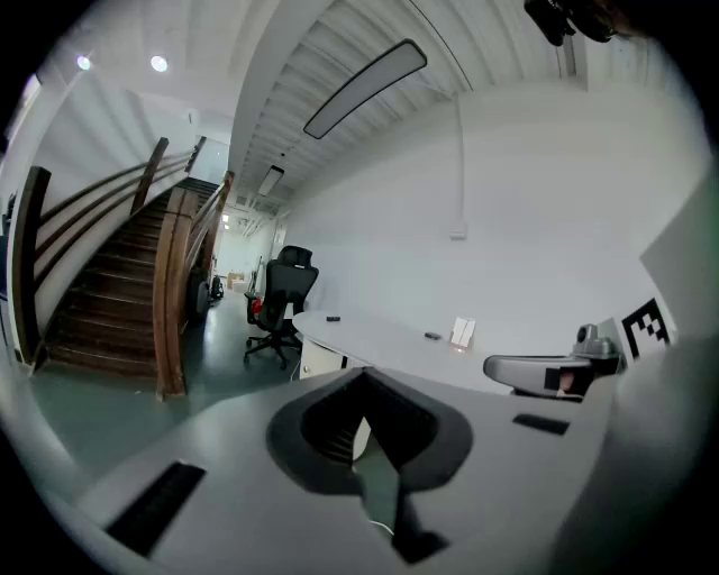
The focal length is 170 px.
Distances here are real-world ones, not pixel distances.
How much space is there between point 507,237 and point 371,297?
90.0 centimetres

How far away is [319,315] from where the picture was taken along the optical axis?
86.5 centimetres

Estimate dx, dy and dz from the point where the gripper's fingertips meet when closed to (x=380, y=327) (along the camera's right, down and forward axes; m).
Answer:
(0.095, 0.154, 0.738)

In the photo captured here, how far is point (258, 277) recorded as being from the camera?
383.7 centimetres

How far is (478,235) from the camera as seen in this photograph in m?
0.737

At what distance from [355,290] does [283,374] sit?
3.247ft

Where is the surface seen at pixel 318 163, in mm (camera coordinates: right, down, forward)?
(-636, -1891, 2213)

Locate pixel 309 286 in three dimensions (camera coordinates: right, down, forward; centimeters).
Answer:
(-50.8, 0.0, 165.9)

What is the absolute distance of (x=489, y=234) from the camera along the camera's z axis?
0.696 m

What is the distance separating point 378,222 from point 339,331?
36.81 inches

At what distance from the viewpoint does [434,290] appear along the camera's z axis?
0.883m

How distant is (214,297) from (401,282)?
3887 mm

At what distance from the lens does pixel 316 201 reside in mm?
2209

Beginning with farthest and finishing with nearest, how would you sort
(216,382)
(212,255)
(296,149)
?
1. (212,255)
2. (296,149)
3. (216,382)

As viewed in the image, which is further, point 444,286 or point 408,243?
point 408,243

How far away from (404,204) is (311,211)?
63.90 inches

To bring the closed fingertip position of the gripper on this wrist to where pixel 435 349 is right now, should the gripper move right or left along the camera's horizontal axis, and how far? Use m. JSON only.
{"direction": "right", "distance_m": 0.292}

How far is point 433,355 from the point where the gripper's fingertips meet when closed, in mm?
546

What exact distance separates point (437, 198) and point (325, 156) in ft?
6.476

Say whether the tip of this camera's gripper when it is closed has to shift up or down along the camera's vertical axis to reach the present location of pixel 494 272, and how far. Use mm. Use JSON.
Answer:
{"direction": "up", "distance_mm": 122}

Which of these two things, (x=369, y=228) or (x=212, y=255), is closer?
(x=369, y=228)

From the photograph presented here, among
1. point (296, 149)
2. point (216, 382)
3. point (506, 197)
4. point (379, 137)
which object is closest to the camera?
point (506, 197)

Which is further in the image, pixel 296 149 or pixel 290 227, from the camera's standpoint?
pixel 290 227

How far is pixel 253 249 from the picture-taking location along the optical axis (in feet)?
14.161

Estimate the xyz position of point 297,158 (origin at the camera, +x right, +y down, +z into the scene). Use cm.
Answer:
(-95.0, -193.8, 211.3)

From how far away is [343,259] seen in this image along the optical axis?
152.6 centimetres

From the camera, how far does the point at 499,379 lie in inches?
5.11
